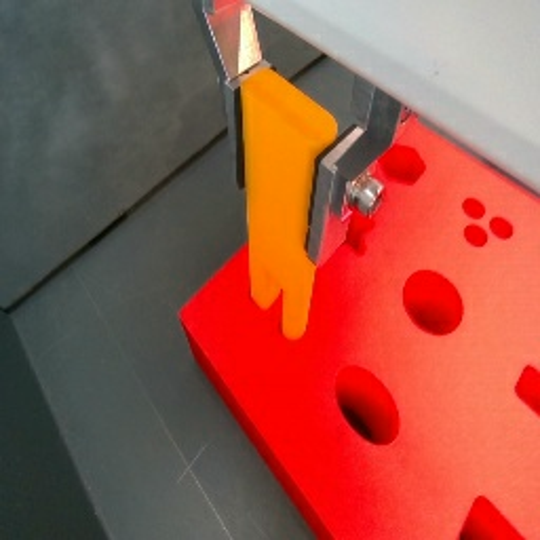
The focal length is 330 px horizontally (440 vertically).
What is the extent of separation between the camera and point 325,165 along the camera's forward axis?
0.104m

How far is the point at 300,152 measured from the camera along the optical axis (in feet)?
0.374

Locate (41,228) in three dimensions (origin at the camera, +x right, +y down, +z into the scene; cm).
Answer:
(-18.5, -2.7, 27.2)

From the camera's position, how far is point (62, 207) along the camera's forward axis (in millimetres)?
279

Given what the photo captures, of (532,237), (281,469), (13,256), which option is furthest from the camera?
(13,256)

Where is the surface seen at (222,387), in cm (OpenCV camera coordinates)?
(-2.5, 5.3, 20.2)

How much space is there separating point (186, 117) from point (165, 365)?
18.9 cm

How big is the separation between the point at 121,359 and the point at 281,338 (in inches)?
5.10

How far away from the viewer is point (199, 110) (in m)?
0.336

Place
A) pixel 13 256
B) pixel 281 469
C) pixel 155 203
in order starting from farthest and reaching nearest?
pixel 155 203 → pixel 13 256 → pixel 281 469

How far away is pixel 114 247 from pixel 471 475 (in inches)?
11.25

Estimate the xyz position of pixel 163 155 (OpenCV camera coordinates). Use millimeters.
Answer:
(-97, -85, 320)

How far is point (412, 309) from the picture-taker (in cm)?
23.5

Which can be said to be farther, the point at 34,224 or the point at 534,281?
the point at 34,224

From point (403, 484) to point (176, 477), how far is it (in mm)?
135

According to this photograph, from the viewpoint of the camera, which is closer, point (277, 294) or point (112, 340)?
point (277, 294)

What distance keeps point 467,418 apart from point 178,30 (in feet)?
1.111

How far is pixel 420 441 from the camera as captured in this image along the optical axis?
0.167 meters

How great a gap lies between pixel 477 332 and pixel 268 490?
0.144 metres

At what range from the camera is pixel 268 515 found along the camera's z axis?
198 millimetres

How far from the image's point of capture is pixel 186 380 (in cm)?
23.8

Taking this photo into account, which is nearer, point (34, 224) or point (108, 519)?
point (108, 519)

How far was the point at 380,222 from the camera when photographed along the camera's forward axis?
232 millimetres
